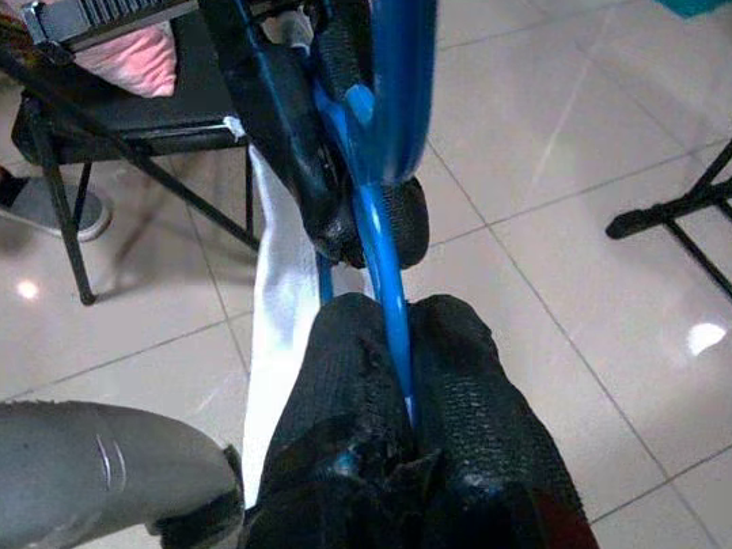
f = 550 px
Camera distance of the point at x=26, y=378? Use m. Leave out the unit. 0.936
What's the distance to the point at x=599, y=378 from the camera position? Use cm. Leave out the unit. 90.4
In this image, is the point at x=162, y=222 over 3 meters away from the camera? no
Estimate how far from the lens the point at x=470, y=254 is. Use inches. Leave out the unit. 40.4
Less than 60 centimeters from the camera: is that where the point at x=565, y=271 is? no
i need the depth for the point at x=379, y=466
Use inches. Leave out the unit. 2.4
